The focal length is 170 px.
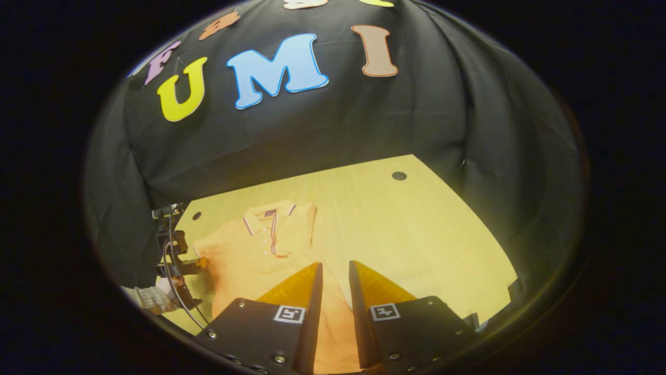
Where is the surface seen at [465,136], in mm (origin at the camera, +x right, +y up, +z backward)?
(594, 283, -539)

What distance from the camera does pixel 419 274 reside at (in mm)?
264

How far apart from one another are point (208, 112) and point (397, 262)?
0.884 m

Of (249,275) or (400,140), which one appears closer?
(249,275)

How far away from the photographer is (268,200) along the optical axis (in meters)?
0.586

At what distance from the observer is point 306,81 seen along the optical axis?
481 millimetres

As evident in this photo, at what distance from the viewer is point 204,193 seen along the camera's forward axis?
0.698 meters

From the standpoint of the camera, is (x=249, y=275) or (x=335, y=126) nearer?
(x=249, y=275)

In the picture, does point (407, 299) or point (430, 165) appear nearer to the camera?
point (407, 299)

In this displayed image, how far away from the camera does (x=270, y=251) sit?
37.5cm

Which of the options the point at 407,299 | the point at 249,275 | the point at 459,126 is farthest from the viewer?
the point at 459,126

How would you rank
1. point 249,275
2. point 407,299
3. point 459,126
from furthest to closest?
point 459,126 → point 249,275 → point 407,299

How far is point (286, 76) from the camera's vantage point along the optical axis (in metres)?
0.461

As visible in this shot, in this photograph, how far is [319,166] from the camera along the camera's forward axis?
2.282 ft

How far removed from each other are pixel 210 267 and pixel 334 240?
0.375m

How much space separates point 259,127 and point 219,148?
22.1 centimetres

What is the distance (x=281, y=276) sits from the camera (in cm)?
31.1

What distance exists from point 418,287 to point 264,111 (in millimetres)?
758

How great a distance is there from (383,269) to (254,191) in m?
0.601

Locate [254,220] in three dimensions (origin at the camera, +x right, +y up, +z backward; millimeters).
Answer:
(-256, -102, -486)

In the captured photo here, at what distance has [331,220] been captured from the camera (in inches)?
17.82

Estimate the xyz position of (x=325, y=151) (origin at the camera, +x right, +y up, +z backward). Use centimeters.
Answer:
(-3.4, 18.7, -65.8)

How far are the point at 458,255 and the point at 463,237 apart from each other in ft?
0.200
